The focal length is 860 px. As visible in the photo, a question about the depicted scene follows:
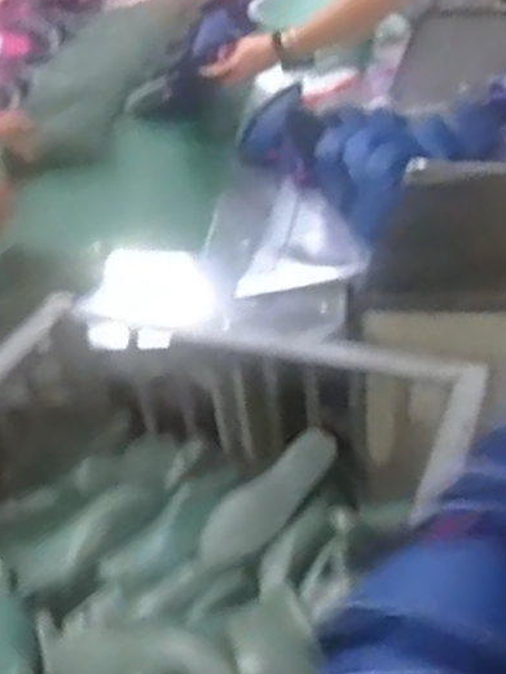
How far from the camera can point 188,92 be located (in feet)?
6.80

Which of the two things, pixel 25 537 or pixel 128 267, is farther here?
pixel 128 267

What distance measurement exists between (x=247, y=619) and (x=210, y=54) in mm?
1171

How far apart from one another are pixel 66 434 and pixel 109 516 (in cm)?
16.2

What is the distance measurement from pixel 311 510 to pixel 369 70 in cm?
124.0

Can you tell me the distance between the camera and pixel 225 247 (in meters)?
1.53

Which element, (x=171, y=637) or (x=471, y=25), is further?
(x=471, y=25)

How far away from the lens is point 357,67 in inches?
78.38

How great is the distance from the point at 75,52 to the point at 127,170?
817mm

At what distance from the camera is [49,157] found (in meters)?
1.86

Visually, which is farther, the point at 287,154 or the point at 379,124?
the point at 287,154

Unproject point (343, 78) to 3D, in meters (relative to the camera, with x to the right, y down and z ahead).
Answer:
(0.208, -0.574, 2.006)

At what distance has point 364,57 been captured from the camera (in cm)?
197.7

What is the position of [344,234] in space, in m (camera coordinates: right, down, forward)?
(0.152, -0.164, 1.431)

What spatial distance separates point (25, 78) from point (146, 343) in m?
1.44

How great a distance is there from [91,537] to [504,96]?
49.28 inches

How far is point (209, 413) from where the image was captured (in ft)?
4.09

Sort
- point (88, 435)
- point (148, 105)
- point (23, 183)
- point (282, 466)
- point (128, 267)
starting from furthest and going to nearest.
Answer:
point (148, 105) → point (23, 183) → point (128, 267) → point (88, 435) → point (282, 466)

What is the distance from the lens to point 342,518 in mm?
906

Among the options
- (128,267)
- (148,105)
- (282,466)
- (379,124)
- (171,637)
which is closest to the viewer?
(171,637)

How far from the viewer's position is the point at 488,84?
183.7cm

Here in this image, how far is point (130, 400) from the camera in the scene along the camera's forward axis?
1.26 metres

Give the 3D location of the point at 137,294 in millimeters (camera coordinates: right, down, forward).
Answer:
(-193, -68, 1516)
